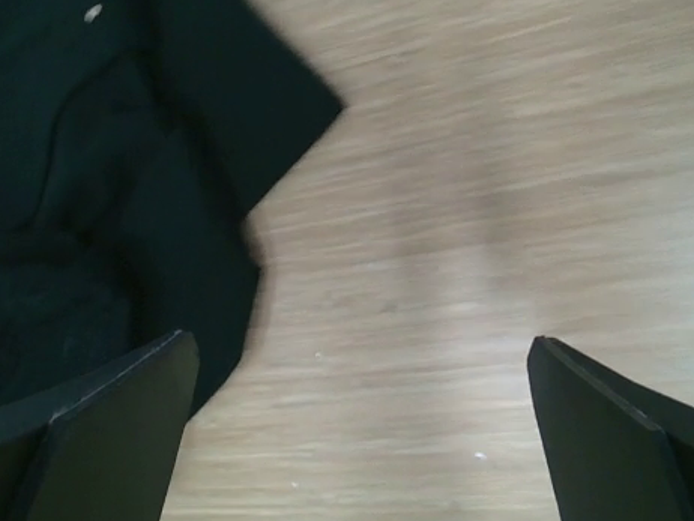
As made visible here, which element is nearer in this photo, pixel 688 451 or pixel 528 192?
pixel 688 451

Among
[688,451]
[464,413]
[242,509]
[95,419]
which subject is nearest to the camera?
[688,451]

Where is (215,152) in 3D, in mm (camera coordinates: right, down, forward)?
(-71, -59, 324)

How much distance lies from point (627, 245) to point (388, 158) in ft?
0.40

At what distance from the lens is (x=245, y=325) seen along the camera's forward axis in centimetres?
33.4

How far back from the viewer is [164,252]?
336 mm

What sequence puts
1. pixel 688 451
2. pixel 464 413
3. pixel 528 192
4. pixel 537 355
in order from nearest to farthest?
1. pixel 688 451
2. pixel 537 355
3. pixel 528 192
4. pixel 464 413

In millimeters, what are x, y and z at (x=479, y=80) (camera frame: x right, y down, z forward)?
(64, -87, 282)

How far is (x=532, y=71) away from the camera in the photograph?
27.4cm

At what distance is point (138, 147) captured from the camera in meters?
0.32

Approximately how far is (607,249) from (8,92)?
0.35m

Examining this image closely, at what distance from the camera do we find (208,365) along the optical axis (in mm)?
341

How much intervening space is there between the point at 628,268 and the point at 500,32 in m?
0.13

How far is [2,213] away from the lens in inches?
14.93

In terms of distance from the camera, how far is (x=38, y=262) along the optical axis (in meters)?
0.34

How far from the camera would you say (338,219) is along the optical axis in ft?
1.03

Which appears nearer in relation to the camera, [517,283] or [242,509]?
[517,283]

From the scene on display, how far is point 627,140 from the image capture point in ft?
0.86

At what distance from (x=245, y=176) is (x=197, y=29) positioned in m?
0.08

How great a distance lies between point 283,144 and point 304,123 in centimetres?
1.6

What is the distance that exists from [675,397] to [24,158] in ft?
1.26

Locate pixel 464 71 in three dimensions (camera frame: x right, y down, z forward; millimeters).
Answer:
(57, -91, 284)

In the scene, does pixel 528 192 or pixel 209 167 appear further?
pixel 209 167
